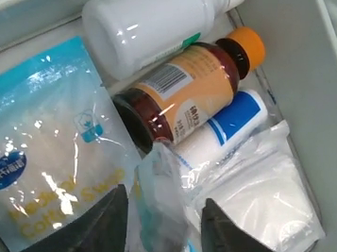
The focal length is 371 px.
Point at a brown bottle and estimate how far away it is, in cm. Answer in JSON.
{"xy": [191, 89], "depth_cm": 20.7}
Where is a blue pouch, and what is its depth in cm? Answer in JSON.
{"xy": [31, 165], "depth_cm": 19.9}
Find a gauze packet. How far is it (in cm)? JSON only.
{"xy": [262, 202], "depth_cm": 26.5}
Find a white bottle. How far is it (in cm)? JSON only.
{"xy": [163, 13], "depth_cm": 19.8}
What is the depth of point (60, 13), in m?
0.197
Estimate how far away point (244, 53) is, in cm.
23.0
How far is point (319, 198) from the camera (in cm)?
29.7
